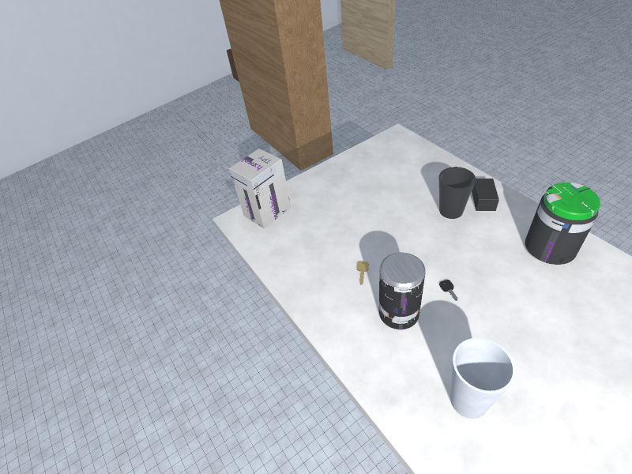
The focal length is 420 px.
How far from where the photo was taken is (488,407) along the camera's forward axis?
1.767 ft

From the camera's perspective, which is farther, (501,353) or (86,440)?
(86,440)

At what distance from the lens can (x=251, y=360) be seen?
1708 millimetres

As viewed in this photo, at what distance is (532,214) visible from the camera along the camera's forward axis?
82.2 cm

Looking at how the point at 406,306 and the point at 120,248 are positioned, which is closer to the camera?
the point at 406,306

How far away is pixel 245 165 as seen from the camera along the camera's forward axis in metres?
0.810

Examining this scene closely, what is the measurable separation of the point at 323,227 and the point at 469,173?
0.302 meters

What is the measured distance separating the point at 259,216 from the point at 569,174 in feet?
6.856

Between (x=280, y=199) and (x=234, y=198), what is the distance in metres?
1.614

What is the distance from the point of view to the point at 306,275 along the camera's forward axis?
0.775 meters

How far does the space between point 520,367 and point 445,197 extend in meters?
0.328

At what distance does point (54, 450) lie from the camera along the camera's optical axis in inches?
60.59

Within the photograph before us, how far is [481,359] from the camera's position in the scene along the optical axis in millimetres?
558

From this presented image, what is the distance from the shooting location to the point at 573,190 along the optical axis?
0.681m

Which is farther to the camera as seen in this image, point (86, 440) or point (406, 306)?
point (86, 440)

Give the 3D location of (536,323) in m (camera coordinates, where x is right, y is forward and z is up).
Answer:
(0.348, 0.662, -0.137)

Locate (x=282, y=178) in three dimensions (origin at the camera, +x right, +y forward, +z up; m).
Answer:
(-0.068, 0.841, 0.117)
